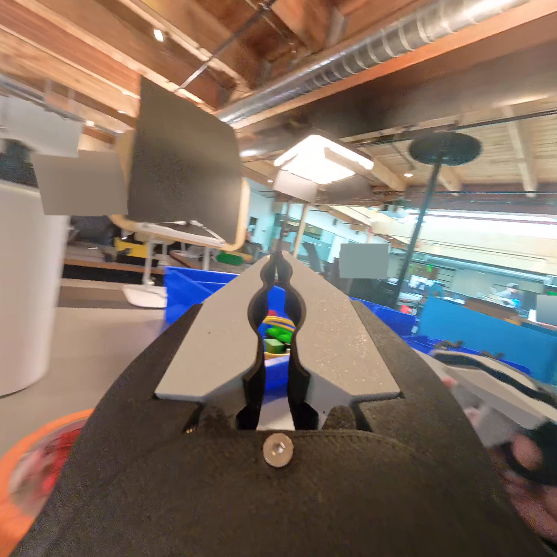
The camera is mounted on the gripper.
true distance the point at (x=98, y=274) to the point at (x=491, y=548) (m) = 1.983
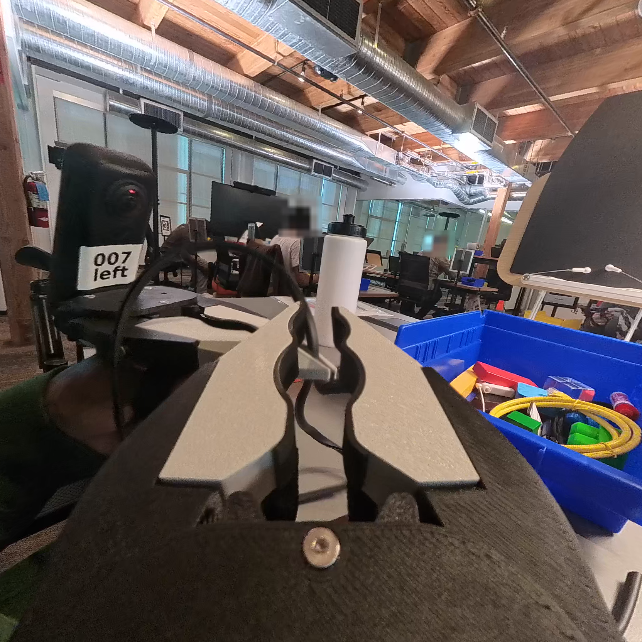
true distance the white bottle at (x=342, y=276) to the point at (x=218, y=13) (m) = 4.715
